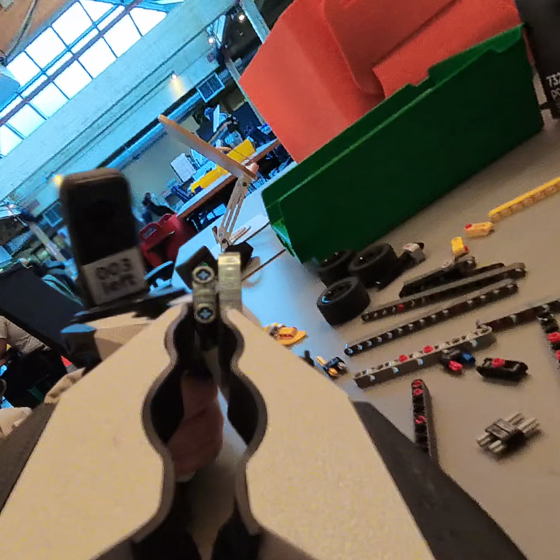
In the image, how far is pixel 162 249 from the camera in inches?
129.18

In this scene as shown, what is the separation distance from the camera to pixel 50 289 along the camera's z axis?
144.2cm

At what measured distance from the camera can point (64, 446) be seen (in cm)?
7.6

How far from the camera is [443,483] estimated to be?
7.8 centimetres

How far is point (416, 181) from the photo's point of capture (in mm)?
563

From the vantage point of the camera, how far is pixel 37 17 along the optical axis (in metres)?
4.680
